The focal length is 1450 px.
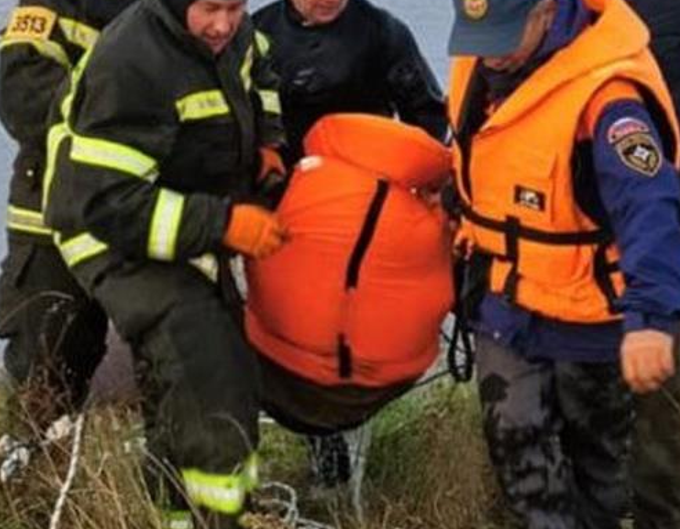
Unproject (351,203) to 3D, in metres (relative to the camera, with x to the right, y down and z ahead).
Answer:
(0.03, -0.16, 3.74)

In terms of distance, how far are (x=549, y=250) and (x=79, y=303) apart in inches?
66.0

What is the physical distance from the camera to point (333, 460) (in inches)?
184

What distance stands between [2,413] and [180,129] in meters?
1.26

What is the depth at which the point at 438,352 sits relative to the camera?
13.6 ft

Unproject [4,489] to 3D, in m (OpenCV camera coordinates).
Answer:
(-0.91, 0.62, 3.93)

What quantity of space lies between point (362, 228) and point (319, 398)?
20.8 inches

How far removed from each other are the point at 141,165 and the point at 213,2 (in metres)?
0.43

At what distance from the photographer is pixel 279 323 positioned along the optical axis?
386 centimetres

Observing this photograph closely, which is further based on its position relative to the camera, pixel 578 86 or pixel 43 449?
pixel 43 449

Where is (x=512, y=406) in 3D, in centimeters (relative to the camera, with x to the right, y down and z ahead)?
(41, 34, 352)

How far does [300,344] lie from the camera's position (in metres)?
3.84

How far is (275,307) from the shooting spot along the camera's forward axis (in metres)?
3.85

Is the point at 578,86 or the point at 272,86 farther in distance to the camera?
the point at 272,86

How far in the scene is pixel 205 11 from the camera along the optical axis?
349 cm

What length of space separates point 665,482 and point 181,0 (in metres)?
1.83

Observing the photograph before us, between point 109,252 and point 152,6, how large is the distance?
622 millimetres

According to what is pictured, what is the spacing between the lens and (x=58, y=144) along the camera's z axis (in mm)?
3711

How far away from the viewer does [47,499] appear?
3893mm

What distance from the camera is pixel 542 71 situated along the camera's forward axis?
10.9 feet
